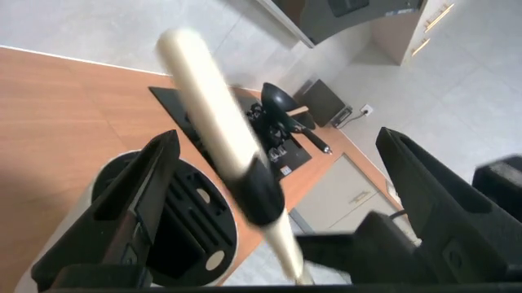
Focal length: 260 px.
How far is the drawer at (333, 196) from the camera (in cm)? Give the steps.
Physical size ≈ 60.8 cm
Endpoints: (306, 221), (361, 172)
Apparent size = sqrt((361 - 306)^2 + (221 - 172)^2) = 74 px
Depth = focal length * physical size / apparent size = 260 * 60.8 / 74 = 213.6 cm
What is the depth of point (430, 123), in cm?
191.1
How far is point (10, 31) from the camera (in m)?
0.492
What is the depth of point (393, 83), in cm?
200.6
